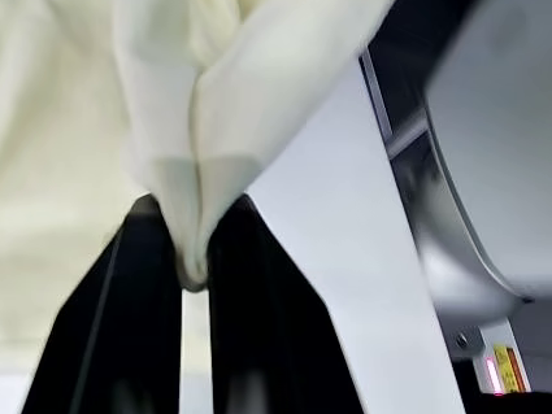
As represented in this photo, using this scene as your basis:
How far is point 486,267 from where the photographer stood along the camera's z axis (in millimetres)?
239

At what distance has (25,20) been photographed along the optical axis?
210mm

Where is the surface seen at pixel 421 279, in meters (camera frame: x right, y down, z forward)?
(0.082, 0.041, 0.240)

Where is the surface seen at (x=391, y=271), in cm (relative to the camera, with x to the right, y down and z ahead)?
(6.5, 3.7, 23.6)

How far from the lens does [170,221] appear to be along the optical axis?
70 mm

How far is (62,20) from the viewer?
0.220 m

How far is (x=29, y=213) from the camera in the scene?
16.0cm

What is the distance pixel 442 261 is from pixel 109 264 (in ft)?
0.789

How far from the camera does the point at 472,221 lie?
242 millimetres

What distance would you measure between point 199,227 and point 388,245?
0.633 feet

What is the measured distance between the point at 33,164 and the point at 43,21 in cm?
10.1

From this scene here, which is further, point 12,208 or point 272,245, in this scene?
point 12,208

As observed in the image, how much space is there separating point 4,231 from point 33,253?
0.052 ft

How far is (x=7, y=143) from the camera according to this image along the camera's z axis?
0.172 metres

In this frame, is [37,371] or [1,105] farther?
[1,105]

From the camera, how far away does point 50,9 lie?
0.220m

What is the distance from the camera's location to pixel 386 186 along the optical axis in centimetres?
26.9

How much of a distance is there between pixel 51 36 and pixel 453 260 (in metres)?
0.277

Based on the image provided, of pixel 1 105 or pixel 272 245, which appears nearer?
pixel 272 245

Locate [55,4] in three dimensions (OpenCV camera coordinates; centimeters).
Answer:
(-13.6, -12.6, 22.4)
